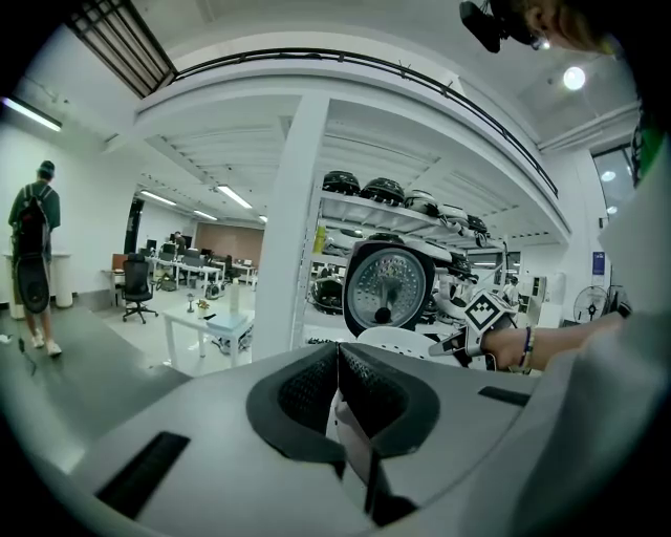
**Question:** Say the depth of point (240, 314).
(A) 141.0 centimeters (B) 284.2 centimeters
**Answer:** (A)

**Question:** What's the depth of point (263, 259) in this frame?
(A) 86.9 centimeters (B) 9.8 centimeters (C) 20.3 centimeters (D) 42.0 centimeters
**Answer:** (A)

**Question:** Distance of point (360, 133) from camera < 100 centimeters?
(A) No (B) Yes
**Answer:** (A)

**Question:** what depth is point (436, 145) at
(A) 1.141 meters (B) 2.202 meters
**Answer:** (A)

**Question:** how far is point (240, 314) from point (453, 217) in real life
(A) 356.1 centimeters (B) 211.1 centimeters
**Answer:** (B)

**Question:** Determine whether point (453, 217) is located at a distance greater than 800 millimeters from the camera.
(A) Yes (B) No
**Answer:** (A)

